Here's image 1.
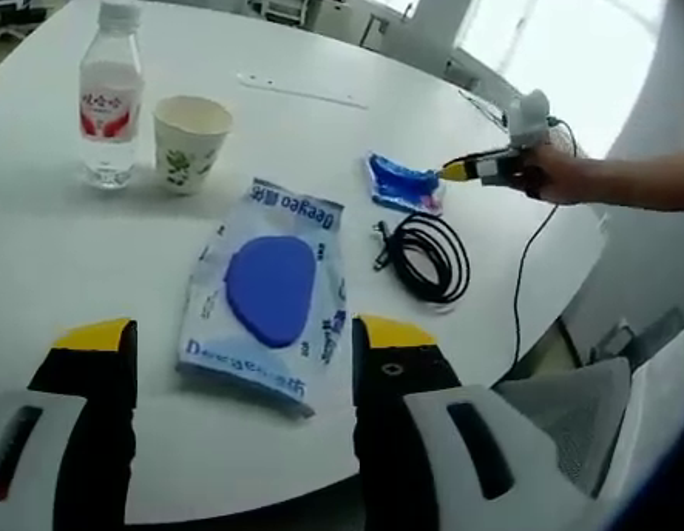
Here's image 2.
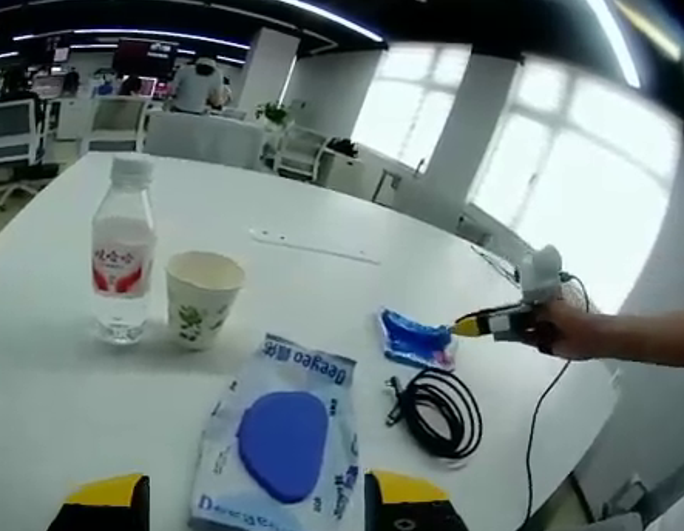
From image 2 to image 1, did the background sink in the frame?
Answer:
No.
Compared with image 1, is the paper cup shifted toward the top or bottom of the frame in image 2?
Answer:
Bottom.
